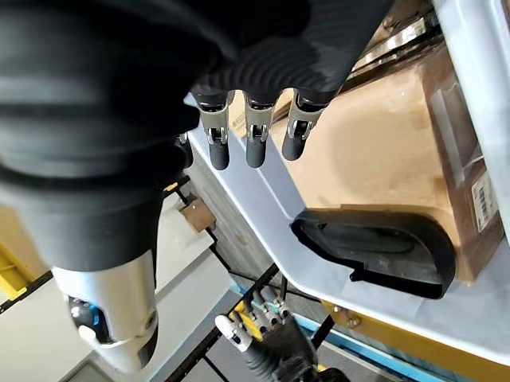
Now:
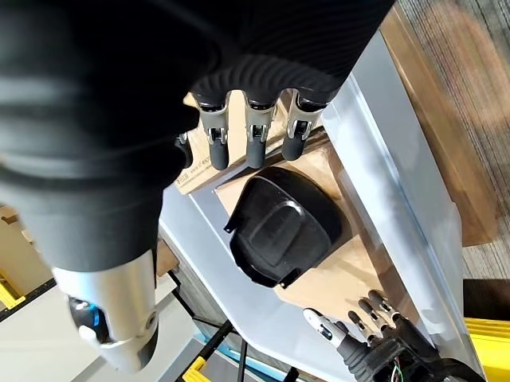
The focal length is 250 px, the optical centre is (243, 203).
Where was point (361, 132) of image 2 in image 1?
[486, 36]
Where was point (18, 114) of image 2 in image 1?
on the gripper
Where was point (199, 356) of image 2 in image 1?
[242, 302]
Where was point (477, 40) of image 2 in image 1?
out of view
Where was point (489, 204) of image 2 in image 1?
out of view
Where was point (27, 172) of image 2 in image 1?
on the gripper
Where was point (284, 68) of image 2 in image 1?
on the gripper
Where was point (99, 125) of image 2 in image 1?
on the gripper
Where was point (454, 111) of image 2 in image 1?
out of view
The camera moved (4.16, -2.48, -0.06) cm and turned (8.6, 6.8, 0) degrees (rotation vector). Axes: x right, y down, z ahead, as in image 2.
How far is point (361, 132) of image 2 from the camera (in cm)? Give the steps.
In image 1: (486, 36)
Lens distortion: too large to triangulate
Depth ≈ 16.7 cm
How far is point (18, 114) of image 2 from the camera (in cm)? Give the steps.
In image 1: it moves with the camera, so can't triangulate
Depth ≈ 4.3 cm
